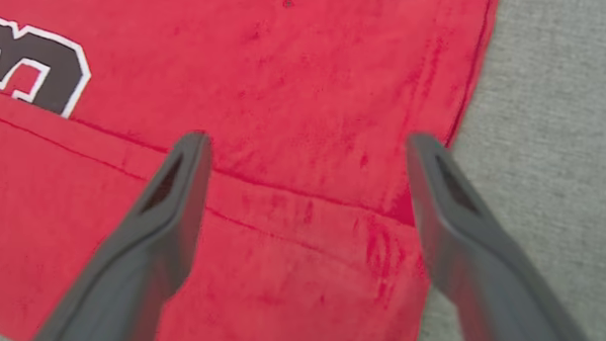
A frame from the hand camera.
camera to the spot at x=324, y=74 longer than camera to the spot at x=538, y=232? Yes
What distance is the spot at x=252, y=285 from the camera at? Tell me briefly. 164 mm.
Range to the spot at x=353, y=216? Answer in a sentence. Its depth is about 165 mm.
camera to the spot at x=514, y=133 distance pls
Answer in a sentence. The depth is 167 mm.
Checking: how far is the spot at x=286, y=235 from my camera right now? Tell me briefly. Somewhere near 167 mm.
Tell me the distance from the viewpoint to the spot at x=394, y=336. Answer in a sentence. Its depth is about 153 mm.
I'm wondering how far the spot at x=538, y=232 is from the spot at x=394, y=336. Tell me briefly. Looks like 56 mm.
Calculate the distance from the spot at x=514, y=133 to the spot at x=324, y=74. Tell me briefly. About 70 mm.
